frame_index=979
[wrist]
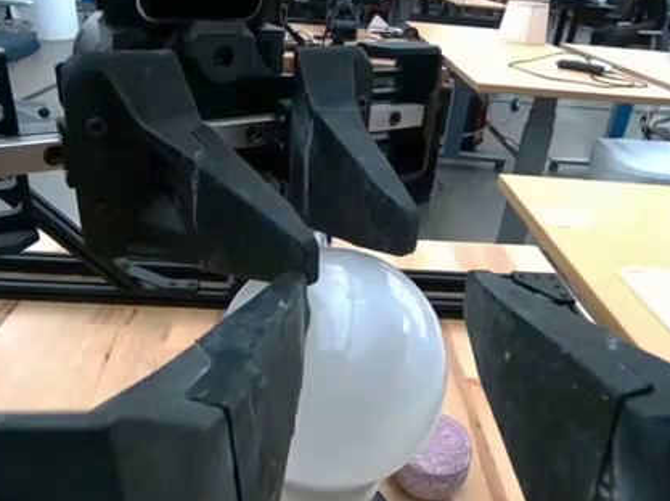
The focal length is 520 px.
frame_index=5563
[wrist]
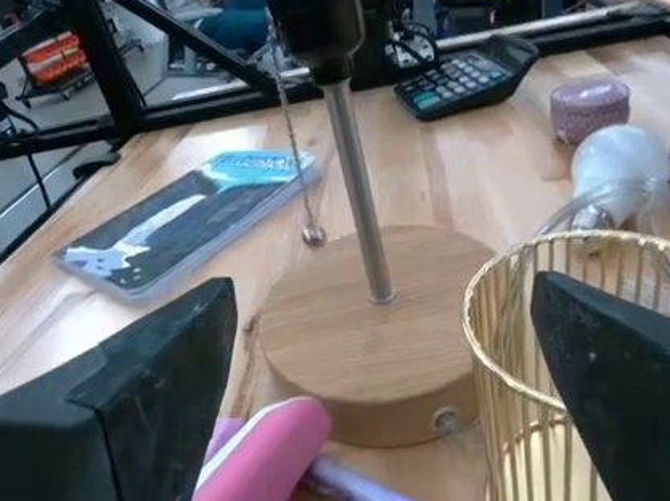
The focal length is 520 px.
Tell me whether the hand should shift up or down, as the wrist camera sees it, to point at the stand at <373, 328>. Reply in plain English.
That's a move down.
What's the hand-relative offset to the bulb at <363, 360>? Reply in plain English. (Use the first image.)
0.2 inches to the left, 0.6 inches down and 0.0 inches forward in the gripper frame.
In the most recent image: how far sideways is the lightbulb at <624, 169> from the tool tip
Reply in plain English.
I'd say 6.4 inches to the right.
